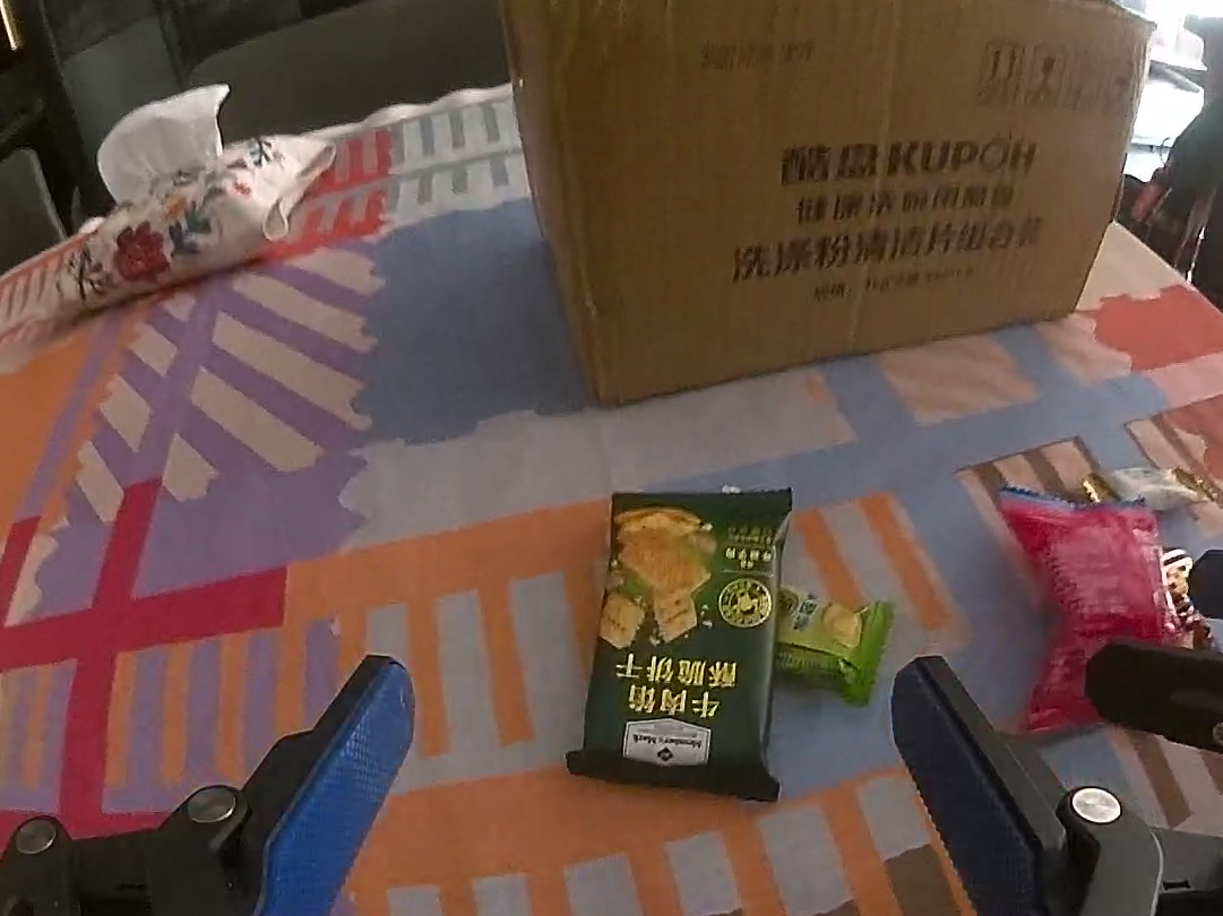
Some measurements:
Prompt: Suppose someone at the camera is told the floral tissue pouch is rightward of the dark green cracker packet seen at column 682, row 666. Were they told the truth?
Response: No

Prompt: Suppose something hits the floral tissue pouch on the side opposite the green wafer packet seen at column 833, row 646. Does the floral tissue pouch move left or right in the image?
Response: Right

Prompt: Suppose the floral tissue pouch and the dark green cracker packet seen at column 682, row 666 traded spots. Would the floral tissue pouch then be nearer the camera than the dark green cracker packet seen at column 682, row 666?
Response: Yes

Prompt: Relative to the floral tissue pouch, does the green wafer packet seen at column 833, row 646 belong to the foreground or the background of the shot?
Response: The foreground

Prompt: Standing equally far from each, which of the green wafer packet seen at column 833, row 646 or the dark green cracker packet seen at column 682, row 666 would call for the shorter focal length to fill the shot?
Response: The dark green cracker packet

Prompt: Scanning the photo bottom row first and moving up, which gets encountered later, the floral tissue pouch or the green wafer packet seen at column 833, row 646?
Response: The floral tissue pouch

